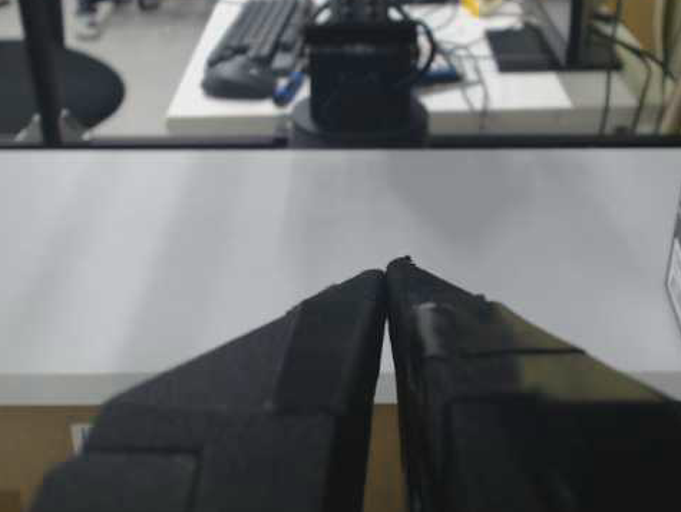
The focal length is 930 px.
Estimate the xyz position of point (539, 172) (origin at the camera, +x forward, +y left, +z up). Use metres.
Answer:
(0.533, -0.114, 0.048)

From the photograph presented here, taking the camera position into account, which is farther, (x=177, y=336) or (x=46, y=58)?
(x=46, y=58)

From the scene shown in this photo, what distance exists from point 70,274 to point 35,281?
0.016 meters

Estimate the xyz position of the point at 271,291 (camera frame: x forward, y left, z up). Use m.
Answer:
(0.433, 0.032, -0.017)

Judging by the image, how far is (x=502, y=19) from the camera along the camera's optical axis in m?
1.457

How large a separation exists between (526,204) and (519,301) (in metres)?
0.100

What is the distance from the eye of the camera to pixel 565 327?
0.393 m

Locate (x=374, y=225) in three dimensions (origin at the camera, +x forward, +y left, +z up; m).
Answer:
(0.483, -0.018, 0.016)

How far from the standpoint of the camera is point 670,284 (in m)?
0.400

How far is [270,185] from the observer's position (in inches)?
20.85

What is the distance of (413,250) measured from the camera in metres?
0.460

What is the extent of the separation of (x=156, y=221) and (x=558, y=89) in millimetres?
817

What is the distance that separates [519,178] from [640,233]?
86 mm

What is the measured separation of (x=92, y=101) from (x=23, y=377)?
983 millimetres

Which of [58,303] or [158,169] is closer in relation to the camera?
[58,303]

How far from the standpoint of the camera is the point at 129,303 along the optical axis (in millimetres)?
418

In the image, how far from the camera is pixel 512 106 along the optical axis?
1134 millimetres

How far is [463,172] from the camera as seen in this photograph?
0.537m

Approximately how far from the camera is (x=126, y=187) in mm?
531

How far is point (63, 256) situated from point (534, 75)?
2.955ft

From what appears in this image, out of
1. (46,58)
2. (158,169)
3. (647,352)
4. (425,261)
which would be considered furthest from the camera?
(46,58)

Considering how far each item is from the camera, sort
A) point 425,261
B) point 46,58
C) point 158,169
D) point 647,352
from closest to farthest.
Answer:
1. point 647,352
2. point 425,261
3. point 158,169
4. point 46,58

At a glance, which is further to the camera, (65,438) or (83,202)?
(83,202)
